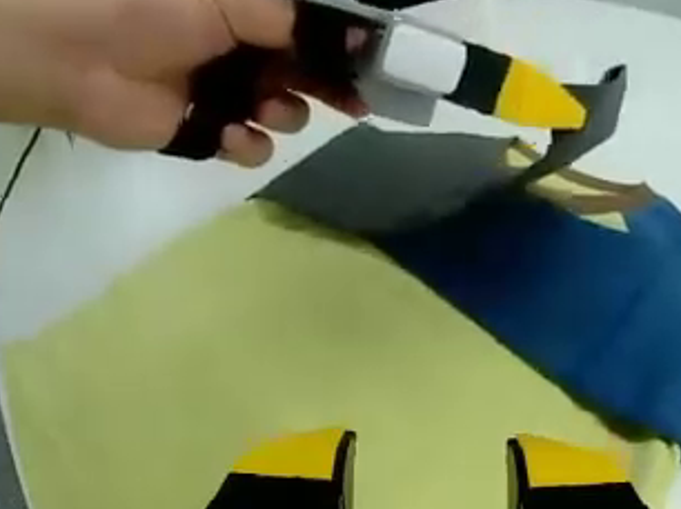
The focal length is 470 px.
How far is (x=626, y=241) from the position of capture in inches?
10.31

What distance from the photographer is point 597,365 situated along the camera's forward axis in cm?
20.6

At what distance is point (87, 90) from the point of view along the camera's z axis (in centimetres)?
15.9

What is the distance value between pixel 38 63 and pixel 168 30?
0.180ft

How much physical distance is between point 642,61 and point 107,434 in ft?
2.37

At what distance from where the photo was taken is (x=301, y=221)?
0.34 meters

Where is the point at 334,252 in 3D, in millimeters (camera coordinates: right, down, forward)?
(-4, -1, 313)

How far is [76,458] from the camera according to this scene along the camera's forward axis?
0.22 metres

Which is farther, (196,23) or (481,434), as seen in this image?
(481,434)

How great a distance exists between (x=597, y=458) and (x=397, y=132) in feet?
1.23

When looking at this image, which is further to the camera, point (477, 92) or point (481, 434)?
point (481, 434)

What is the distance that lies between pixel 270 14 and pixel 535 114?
115 millimetres

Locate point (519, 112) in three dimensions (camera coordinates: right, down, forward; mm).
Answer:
(72, -58, 176)

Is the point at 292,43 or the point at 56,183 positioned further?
the point at 56,183

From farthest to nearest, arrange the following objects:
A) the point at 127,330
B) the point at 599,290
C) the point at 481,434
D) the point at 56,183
the point at 56,183, the point at 127,330, the point at 599,290, the point at 481,434

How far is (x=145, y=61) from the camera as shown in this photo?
16.0 centimetres

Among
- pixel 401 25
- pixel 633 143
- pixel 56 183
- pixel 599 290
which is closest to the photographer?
pixel 401 25

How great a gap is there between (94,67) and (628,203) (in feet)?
1.09

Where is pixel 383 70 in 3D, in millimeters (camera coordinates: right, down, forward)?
(14, -66, 160)

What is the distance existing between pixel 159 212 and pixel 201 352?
0.579 ft

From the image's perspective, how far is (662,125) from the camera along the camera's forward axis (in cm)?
37.5

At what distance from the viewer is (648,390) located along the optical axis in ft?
0.60

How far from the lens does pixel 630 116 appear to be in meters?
0.40
